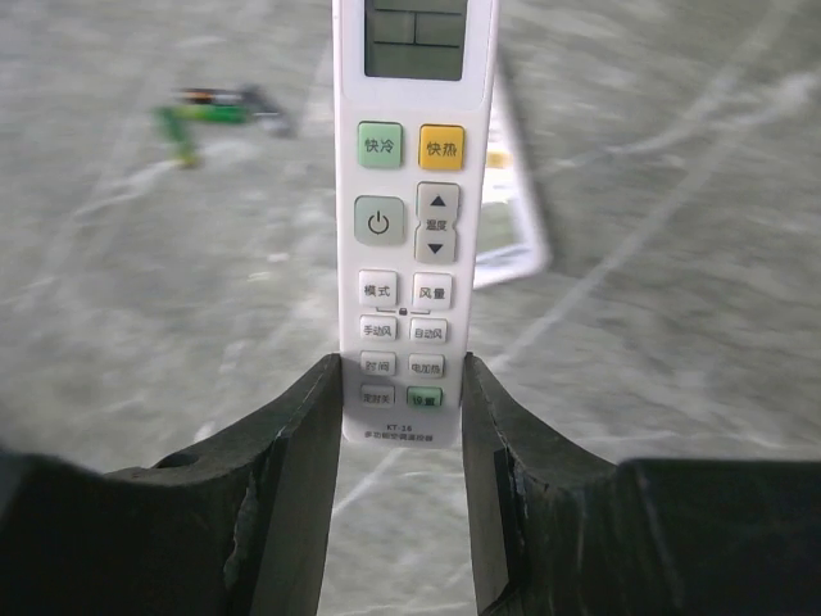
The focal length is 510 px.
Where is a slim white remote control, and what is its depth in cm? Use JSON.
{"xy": [414, 60], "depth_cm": 11.0}
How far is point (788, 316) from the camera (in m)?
0.233
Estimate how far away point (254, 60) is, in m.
0.313
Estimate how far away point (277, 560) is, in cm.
7.6
